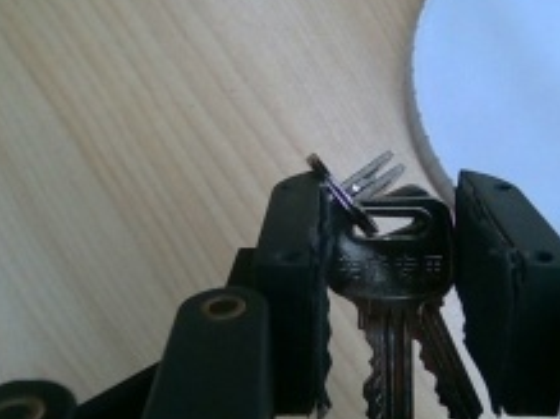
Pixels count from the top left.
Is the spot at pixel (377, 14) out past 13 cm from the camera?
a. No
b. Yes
b

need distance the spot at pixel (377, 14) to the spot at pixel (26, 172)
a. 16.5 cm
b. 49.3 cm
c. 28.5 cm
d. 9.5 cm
a

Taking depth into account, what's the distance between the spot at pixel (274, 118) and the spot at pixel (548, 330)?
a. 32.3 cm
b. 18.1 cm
b

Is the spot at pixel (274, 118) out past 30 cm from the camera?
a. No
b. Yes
a

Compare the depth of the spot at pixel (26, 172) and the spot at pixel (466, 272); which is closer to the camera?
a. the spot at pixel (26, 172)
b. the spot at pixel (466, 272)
b

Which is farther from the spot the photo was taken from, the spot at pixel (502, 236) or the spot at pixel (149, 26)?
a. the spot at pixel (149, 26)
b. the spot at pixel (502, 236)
a

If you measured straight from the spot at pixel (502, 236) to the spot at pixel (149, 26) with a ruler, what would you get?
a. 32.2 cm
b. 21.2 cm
b

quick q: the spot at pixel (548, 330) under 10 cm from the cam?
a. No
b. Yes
b

